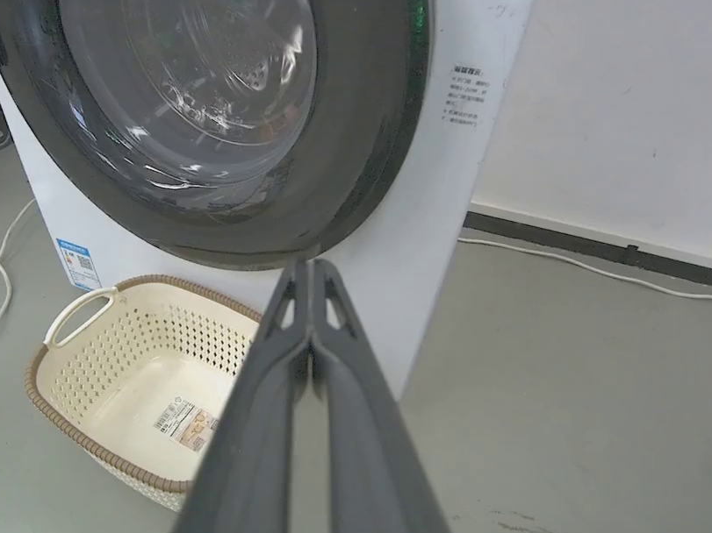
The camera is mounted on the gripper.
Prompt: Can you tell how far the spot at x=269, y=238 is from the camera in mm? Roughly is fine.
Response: 459 millimeters

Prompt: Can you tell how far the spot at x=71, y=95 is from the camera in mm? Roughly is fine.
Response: 453 millimeters

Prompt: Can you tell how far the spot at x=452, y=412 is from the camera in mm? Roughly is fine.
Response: 687 millimeters

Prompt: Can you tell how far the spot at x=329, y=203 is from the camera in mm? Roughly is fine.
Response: 410 millimeters

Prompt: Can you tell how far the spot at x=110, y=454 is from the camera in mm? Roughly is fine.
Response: 407 millimeters

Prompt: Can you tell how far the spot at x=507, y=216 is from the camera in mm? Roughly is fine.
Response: 1008 millimeters

